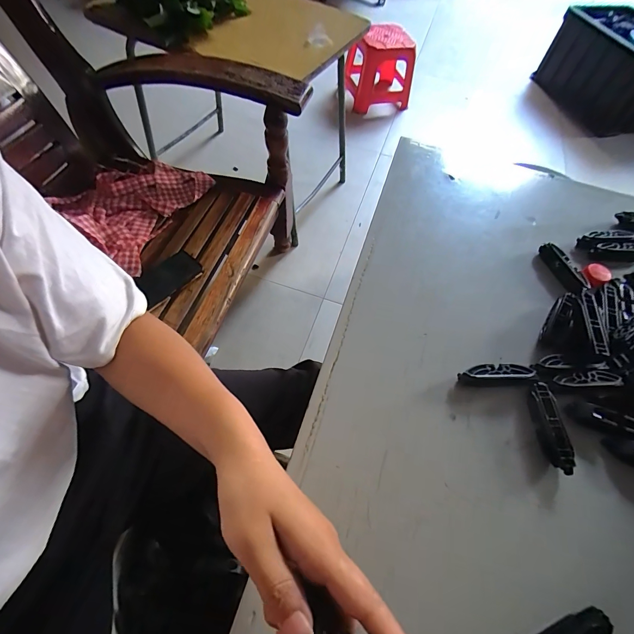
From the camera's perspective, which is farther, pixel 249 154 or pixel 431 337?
pixel 249 154

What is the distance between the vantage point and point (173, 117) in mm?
1398

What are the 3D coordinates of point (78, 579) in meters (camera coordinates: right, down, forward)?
(-0.248, 0.273, 0.345)

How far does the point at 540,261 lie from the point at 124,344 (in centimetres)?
48.5

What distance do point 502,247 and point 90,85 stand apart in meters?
0.997

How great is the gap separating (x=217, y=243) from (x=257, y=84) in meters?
0.331

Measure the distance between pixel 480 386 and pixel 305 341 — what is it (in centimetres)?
70.8

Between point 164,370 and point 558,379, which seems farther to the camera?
point 558,379

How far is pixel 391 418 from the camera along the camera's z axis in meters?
0.313

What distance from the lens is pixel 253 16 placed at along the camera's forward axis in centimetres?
92.7

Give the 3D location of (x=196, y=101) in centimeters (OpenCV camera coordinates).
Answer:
(-48.0, -85.8, 132.1)

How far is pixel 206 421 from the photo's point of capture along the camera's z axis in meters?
0.239

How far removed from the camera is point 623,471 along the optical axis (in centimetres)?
31.0

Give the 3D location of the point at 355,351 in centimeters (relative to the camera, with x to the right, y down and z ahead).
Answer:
(4.0, 3.6, 35.0)

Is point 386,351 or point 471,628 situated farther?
point 386,351

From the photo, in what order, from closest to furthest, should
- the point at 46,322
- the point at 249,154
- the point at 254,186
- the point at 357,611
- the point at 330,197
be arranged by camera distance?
the point at 357,611 → the point at 46,322 → the point at 254,186 → the point at 330,197 → the point at 249,154

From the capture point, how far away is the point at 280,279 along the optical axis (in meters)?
1.092

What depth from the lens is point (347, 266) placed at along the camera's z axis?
1.114 m

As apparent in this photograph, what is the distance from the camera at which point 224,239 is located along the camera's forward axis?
29.39 inches

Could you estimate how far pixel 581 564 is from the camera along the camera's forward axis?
10.47 inches

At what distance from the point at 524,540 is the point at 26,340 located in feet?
1.345

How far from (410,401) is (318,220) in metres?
1.010

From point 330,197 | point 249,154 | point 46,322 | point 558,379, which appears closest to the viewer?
point 46,322
